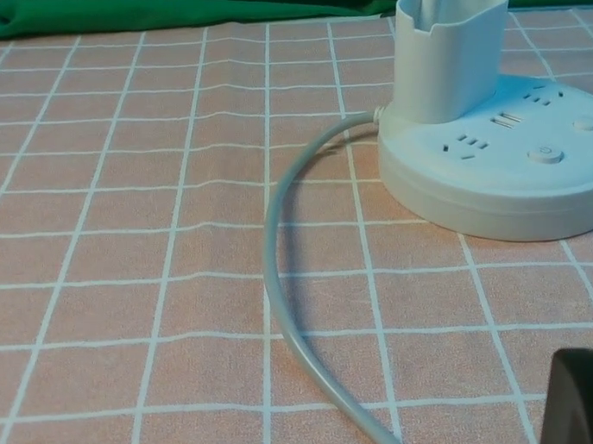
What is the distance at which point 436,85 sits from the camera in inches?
15.78

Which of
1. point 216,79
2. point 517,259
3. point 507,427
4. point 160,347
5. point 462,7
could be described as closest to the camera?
point 507,427

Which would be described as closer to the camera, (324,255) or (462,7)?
(324,255)

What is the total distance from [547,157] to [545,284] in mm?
65

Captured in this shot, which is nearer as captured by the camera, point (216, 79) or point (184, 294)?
point (184, 294)

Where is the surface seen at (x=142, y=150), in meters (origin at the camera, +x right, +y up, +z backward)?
(-0.091, 0.043, -0.463)

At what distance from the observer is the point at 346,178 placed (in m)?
0.430

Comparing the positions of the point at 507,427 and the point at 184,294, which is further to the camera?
the point at 184,294

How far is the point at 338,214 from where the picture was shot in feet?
1.324

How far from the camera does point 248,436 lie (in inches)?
11.49

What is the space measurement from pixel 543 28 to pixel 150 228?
0.354 meters

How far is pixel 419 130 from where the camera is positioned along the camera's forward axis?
1.345ft

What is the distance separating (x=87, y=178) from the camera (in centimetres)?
44.2

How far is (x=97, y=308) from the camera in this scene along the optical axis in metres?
0.353

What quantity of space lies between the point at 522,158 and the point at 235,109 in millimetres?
196

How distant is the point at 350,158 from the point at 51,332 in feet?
0.632

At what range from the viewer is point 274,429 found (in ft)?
0.963

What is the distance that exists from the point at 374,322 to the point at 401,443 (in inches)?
2.53

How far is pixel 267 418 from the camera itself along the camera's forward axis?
0.978 feet

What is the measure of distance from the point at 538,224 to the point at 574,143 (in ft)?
0.173

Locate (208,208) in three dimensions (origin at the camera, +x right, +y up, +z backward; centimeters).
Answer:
(-4.6, 0.7, -41.2)

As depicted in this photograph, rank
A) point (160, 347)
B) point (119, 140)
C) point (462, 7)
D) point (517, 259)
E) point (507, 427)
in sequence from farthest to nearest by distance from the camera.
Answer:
point (119, 140)
point (462, 7)
point (517, 259)
point (160, 347)
point (507, 427)

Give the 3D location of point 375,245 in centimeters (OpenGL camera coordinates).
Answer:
(3.9, -1.1, -38.1)
